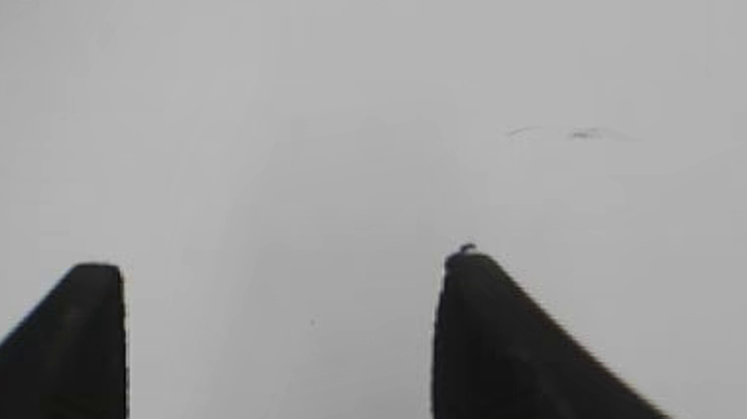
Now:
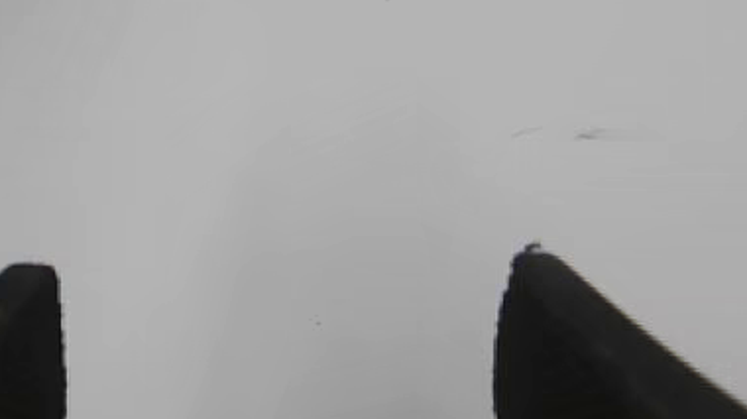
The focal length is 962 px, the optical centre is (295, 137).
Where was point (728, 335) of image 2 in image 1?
[721, 334]
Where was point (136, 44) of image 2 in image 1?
[132, 43]
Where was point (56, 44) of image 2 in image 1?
[51, 43]
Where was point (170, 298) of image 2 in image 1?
[166, 298]
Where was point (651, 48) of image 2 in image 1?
[646, 48]
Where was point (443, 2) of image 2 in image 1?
[438, 2]
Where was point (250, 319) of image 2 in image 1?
[246, 319]
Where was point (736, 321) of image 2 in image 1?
[729, 321]
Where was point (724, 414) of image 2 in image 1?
on the gripper
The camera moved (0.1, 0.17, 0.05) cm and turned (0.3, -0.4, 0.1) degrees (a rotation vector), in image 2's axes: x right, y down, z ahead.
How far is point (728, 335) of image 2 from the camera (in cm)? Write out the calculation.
Match in image 1: (721, 334)
Lens distortion: small
Without the rotation = (721, 334) rotated by (-0.3, 0.4, -0.1) degrees = (730, 339)
Shift in y = 339 - 335 = 4 px, too small to triangulate
Depth ≈ 34.9 cm
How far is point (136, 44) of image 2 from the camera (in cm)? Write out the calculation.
Match in image 1: (132, 43)
Lens distortion: small
Without the rotation = (132, 43) rotated by (-0.3, 0.4, -0.1) degrees = (139, 48)
Shift in y = 48 - 44 = 4 px, too small to triangulate
Depth ≈ 39.5 cm
